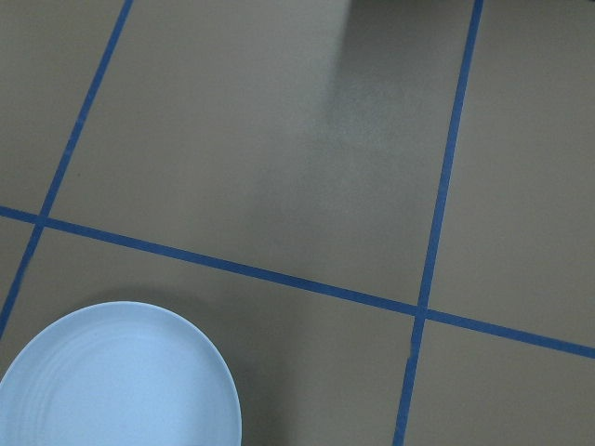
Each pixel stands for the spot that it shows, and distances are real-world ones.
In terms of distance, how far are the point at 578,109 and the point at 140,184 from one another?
48.9 cm

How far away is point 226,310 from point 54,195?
0.730ft

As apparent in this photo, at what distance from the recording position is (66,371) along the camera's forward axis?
0.409 metres

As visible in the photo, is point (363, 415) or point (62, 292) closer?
point (363, 415)

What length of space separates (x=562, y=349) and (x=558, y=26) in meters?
0.367

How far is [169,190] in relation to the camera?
458 millimetres

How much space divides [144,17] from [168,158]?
181mm

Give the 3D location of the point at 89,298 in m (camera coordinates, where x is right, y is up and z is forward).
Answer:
(-0.211, -0.078, 0.433)

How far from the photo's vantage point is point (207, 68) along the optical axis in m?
0.490

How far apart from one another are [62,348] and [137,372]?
0.073 m

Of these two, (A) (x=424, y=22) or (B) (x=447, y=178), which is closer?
(B) (x=447, y=178)

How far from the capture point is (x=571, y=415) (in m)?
0.406

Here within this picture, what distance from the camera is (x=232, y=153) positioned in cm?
46.7

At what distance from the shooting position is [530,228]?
448mm

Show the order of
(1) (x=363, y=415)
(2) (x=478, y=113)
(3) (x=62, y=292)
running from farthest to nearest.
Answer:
(2) (x=478, y=113), (3) (x=62, y=292), (1) (x=363, y=415)

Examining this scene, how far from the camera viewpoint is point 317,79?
0.487m

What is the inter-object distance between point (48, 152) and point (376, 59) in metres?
0.379

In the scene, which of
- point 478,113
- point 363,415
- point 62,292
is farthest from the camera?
point 478,113

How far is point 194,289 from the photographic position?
43.5 cm

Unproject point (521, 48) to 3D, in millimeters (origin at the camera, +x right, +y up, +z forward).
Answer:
(257, 200, 496)

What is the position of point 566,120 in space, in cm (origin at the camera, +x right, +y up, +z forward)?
(29.7, 11.3, 47.6)

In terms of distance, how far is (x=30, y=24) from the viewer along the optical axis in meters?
0.502

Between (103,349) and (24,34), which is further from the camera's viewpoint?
(24,34)
